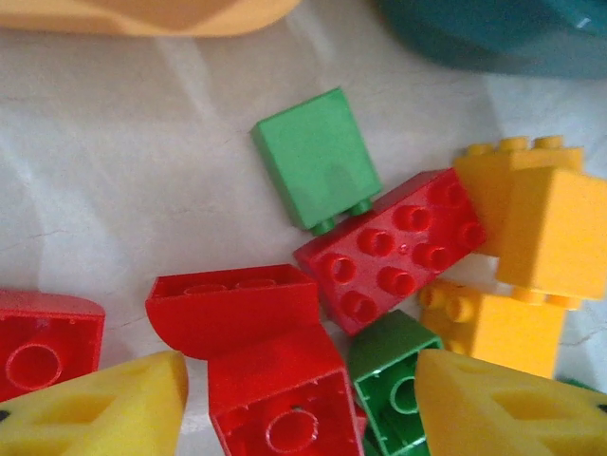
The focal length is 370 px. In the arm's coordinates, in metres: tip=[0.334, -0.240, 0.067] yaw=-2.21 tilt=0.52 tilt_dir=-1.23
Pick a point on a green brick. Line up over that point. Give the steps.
Green brick: at (310, 144)
Spot straight below the gripper: (301, 370)
Offset right in the image ~ 0.013 m
Offset up in the image ~ 0.062 m
Image right, in the arm's axes = (cos(yaw), sin(yaw)) = (cos(-2.21), sin(-2.21)) = (-0.597, -0.803)
Image up, in the arm's axes = (-sin(yaw), cos(yaw)) = (0.803, -0.597)
Move = offset right * image right + offset up * image up = 0.013 * (-0.597, -0.803) + 0.062 * (0.803, -0.597) = (0.042, -0.047) m
Goal = tip + move = (0.334, -0.240) + (0.042, -0.047) = (0.376, -0.287) m
Length of the move = sqrt(0.042**2 + (-0.047)**2) = 0.063 m
Lined up to begin with (within 0.02 m)? 0.063 >= 0.02, so no
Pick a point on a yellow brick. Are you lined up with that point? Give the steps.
Yellow brick: at (555, 237)
Spot straight below the gripper: (301, 370)
Offset right in the image ~ 0.080 m
Offset up in the image ~ 0.031 m
Image right, in the arm's axes = (cos(yaw), sin(yaw)) = (cos(-2.21), sin(-2.21)) = (-0.597, -0.803)
Image up, in the arm's axes = (-sin(yaw), cos(yaw)) = (0.803, -0.597)
Move = offset right * image right + offset up * image up = 0.080 * (-0.597, -0.803) + 0.031 * (0.803, -0.597) = (-0.023, -0.083) m
Goal = tip + move = (0.334, -0.240) + (-0.023, -0.083) = (0.311, -0.323) m
Length of the move = sqrt((-0.023)**2 + (-0.083)**2) = 0.086 m
Lined up (within 0.02 m)? 0.086 >= 0.02, so no
